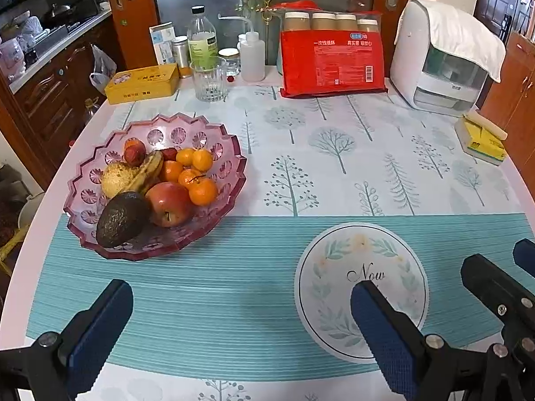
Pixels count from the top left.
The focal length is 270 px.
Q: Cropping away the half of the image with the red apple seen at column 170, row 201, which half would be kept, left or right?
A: Right
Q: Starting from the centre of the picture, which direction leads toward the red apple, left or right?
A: Left
